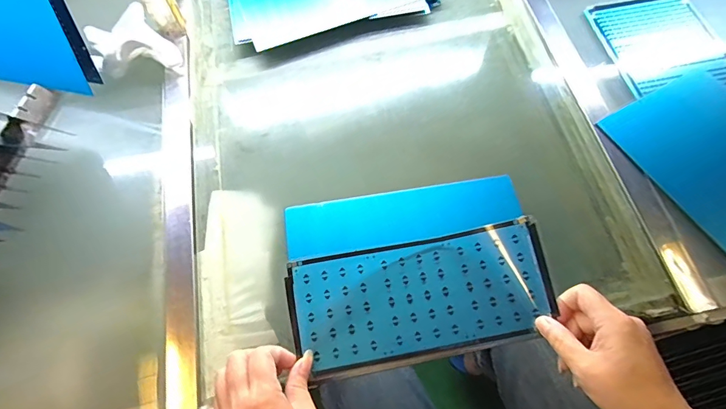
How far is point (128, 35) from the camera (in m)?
0.467
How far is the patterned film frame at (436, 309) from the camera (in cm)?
37.9
